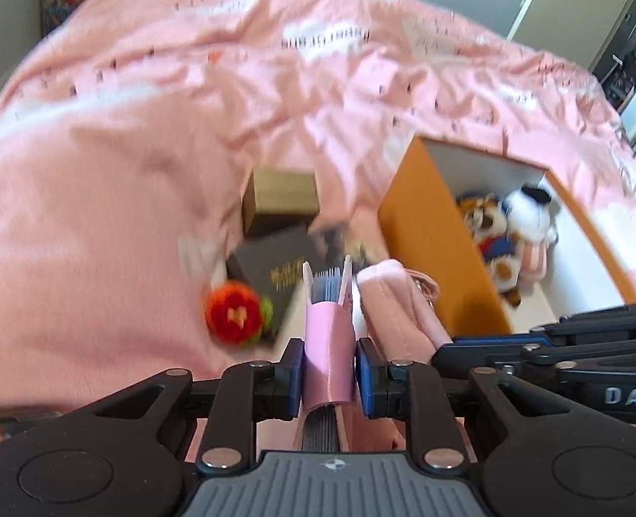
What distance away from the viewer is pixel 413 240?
35.5cm

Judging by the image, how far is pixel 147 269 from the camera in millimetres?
206

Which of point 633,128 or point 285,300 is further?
point 633,128

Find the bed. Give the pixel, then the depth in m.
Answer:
(78, 171), 0.200 m

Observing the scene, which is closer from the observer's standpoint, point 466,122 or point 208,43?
point 208,43

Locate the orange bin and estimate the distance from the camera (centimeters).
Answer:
(428,233), 32.8 centimeters

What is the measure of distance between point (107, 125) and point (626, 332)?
1.179 ft

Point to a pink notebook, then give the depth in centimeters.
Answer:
(327, 324), 13.8 centimeters

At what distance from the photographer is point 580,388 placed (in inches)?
3.82

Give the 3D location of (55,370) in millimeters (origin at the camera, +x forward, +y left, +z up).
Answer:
(132, 116, -49)

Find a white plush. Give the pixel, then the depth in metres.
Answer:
[530,212], 0.395 metres

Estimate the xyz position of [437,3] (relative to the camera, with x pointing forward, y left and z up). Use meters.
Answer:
(1.639, -0.629, 1.379)

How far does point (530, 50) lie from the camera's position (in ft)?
3.419

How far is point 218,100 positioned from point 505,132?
0.545 metres

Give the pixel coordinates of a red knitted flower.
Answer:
(235,314)

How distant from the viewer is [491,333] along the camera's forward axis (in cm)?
24.0

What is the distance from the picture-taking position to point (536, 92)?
2.790 ft

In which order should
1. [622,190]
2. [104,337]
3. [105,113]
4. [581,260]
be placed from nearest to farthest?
1. [104,337]
2. [105,113]
3. [581,260]
4. [622,190]

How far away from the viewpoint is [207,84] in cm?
40.1

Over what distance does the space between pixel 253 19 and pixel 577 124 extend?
840 millimetres

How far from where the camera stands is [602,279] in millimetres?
334

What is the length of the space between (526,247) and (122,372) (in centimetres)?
41.5
